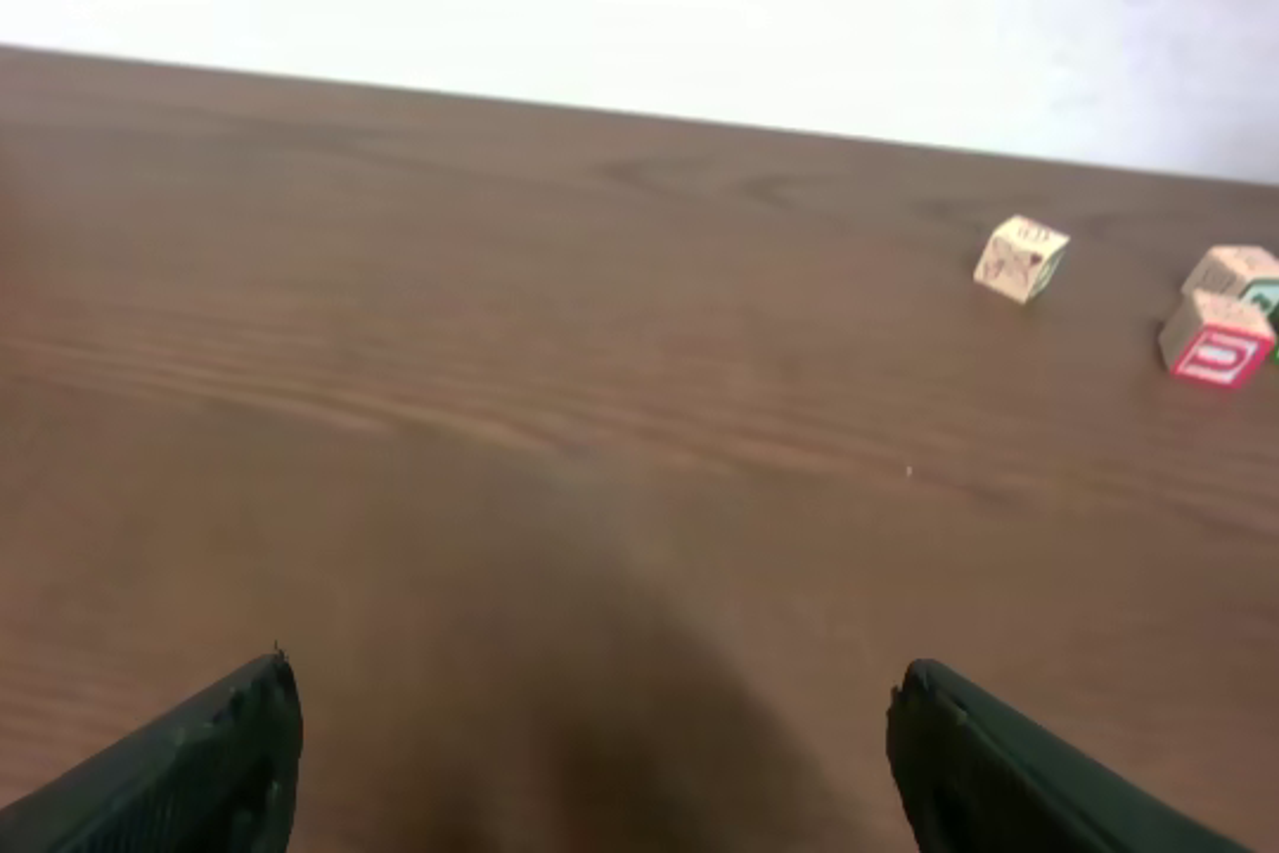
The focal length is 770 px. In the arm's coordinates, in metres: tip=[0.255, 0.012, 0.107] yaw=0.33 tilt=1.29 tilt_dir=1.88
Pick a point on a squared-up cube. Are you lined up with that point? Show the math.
Squared-up cube: pixel (1026, 247)
Going straight down, the gripper lands: below the picture
Error right in the picture ≈ 0.220 m
Error up in the picture ≈ 0.298 m
Picture right, in the arm's axes = (cos(yaw), sin(yaw)) = (cos(0.33), sin(0.33)) = (0.946, 0.324)
Picture up, in the arm's axes = (-sin(yaw), cos(yaw)) = (-0.324, 0.946)
Move = error right * picture right + error up * picture up = 0.220 * (0.946, 0.324) + 0.298 * (-0.324, 0.946) = (0.112, 0.353) m
Target = tip + move = (0.255, 0.012) + (0.112, 0.353) = (0.367, 0.365) m
Distance to move = sqrt(0.112^2 + 0.353^2) = 0.370 m
Lined up (within 0.02 m)? 0.370 >= 0.02, so no
